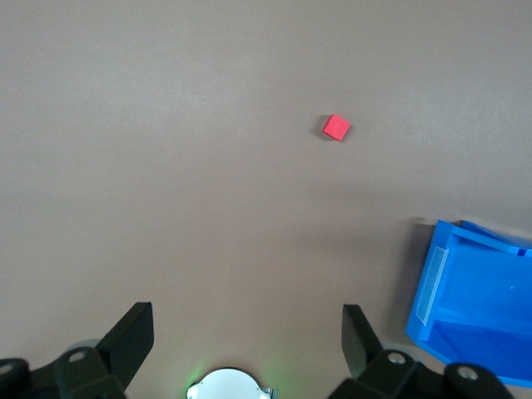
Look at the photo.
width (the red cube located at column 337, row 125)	1.5 inches
